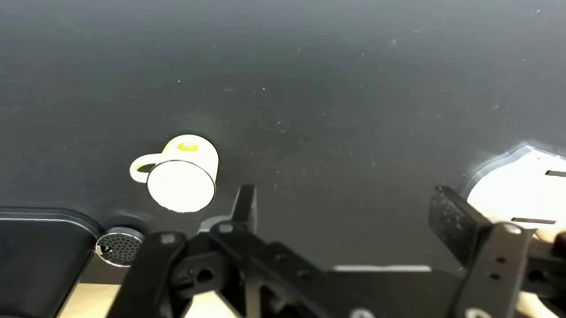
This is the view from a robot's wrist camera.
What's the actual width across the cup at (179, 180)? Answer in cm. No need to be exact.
About 11 cm
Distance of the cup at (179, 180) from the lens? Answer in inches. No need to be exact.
About 18 in
